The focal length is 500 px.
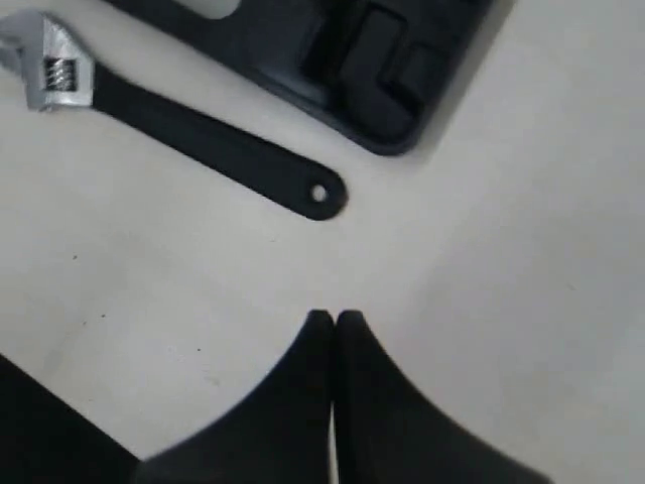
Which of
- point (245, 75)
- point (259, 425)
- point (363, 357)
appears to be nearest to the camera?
point (259, 425)

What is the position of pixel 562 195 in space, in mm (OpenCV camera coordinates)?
(103, -11, 213)

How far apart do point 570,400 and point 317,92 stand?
174mm

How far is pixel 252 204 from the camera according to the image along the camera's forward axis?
23.7cm

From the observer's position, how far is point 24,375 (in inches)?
10.47

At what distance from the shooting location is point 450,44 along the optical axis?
20.2cm

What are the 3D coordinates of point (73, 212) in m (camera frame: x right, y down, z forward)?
(-0.126, -0.004, 0.254)

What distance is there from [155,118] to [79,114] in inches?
1.68

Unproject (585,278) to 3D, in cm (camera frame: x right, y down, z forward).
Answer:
(11.3, 2.5, 21.5)

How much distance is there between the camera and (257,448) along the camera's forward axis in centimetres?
6.1

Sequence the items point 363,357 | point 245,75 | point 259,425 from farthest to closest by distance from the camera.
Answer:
point 245,75
point 363,357
point 259,425

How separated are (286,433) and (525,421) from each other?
0.645ft

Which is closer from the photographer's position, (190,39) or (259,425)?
(259,425)

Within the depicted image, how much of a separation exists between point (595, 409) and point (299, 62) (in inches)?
7.78

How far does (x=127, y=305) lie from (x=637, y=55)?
10.12 inches

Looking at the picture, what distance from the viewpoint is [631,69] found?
8.10 inches

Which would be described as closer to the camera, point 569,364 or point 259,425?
point 259,425

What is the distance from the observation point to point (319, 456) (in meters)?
0.059

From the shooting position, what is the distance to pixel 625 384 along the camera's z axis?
0.217 meters

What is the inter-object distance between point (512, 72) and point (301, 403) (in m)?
0.185

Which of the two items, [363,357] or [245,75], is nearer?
[363,357]

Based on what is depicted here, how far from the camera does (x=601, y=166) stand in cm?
21.0

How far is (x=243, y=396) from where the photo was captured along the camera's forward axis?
0.247m
